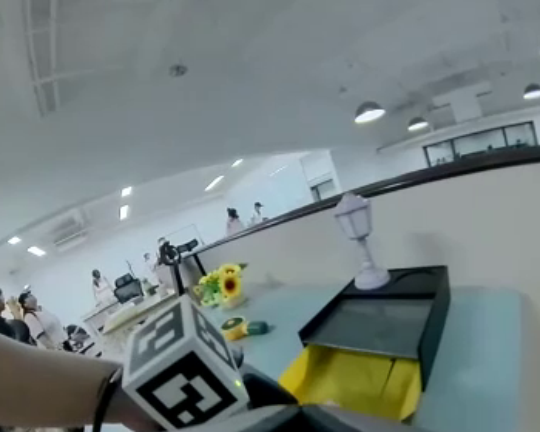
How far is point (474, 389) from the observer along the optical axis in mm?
168

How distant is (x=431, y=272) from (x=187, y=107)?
377.3cm

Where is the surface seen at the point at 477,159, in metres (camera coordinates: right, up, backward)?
(0.408, 0.144, -0.379)

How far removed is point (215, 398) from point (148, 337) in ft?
0.231

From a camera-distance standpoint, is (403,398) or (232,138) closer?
(403,398)

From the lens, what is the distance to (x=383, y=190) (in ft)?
1.768

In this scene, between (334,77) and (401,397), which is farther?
(334,77)

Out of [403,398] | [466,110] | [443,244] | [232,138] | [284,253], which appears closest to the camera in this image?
[403,398]

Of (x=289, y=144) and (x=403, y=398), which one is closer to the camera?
(x=403, y=398)

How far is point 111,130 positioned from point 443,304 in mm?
3718

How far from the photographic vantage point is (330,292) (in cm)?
66.8

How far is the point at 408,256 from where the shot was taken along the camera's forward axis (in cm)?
51.8

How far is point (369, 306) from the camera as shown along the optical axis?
0.377 metres

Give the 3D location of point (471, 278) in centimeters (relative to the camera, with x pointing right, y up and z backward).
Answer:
(45.3, -11.3, -39.7)

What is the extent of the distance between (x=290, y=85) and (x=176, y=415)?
4.830m

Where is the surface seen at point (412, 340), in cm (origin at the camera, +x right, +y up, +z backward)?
(19.2, -15.8, -24.3)

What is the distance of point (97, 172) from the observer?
9.184 ft

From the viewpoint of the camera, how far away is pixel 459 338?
26.8cm

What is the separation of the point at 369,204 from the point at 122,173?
3.359 metres

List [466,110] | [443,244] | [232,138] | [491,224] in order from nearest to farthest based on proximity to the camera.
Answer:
[491,224] → [443,244] → [232,138] → [466,110]

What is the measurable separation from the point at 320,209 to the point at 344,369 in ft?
1.589

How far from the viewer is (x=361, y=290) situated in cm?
42.3

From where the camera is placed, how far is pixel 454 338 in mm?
274
